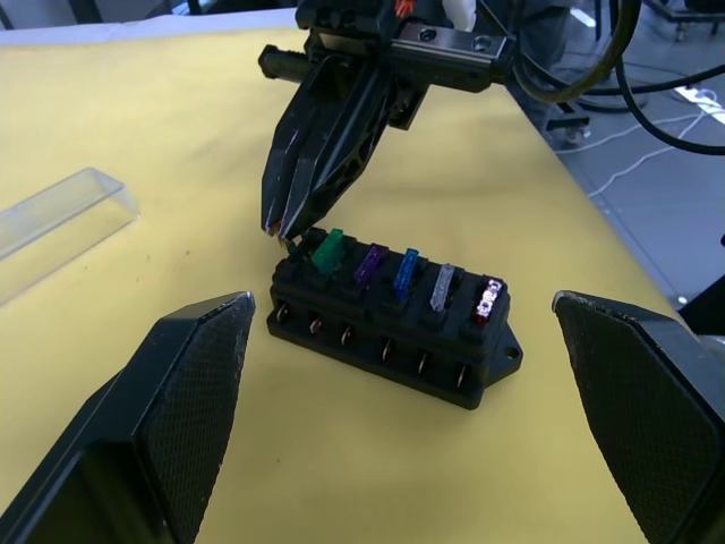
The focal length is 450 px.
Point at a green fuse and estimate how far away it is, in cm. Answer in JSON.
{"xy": [329, 255], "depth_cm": 17.1}
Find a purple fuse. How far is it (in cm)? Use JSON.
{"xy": [370, 263], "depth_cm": 17.0}
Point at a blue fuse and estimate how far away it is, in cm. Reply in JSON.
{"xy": [401, 286], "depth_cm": 16.1}
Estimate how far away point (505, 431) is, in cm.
15.8
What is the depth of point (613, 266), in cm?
21.1
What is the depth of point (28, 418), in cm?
17.1
